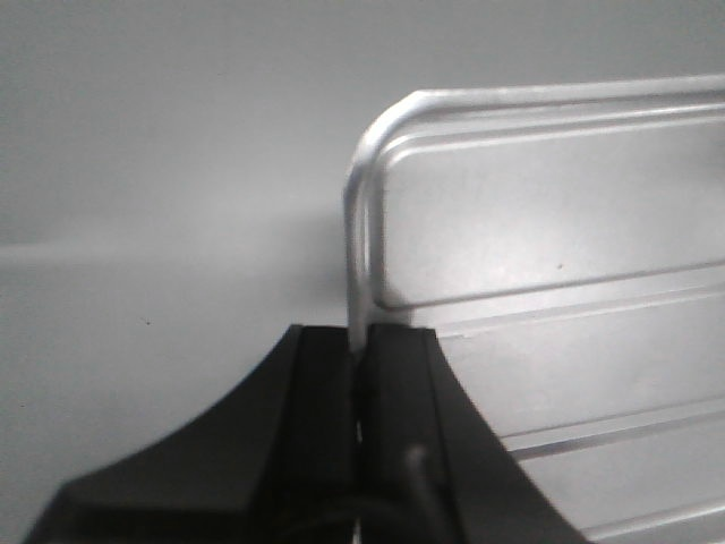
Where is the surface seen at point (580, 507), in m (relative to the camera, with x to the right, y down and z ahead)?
(0.071, 0.080, 0.171)

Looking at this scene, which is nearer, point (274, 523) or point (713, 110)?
point (274, 523)

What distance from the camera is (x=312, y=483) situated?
7.6 cm

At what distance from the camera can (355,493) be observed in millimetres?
77

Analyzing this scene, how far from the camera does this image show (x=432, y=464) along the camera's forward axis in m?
0.07

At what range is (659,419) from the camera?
6.56 inches

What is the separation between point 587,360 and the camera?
0.16 m

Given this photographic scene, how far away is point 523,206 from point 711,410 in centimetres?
9.6

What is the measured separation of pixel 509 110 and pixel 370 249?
0.04 metres

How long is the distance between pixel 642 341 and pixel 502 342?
4.3 centimetres

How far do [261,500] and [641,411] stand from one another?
0.467 feet

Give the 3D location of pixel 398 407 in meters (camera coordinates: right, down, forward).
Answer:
(0.008, 0.025, 0.087)

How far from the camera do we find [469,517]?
6.2 centimetres

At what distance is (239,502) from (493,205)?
0.10 meters

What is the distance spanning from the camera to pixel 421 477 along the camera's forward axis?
74mm

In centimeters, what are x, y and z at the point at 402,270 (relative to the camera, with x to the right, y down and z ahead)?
(1.2, 0.5, 13.0)

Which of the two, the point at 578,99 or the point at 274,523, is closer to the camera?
the point at 274,523

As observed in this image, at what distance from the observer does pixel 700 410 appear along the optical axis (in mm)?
170

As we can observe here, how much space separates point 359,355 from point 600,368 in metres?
0.09

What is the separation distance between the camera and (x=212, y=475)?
0.211 ft

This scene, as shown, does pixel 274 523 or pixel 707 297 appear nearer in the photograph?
pixel 274 523
